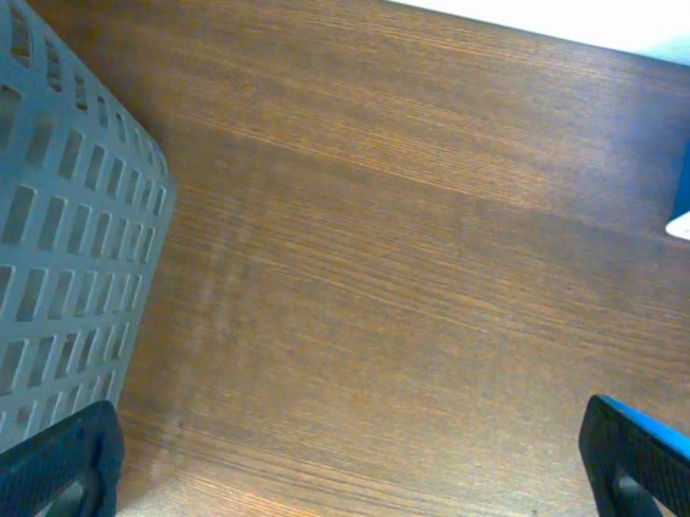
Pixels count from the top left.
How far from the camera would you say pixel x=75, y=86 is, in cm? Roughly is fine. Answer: 24 cm.
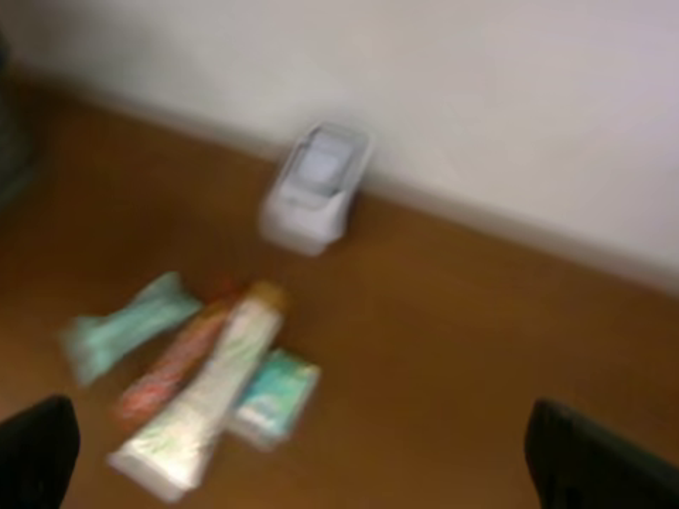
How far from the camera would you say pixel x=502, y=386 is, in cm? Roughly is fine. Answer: 50 cm.
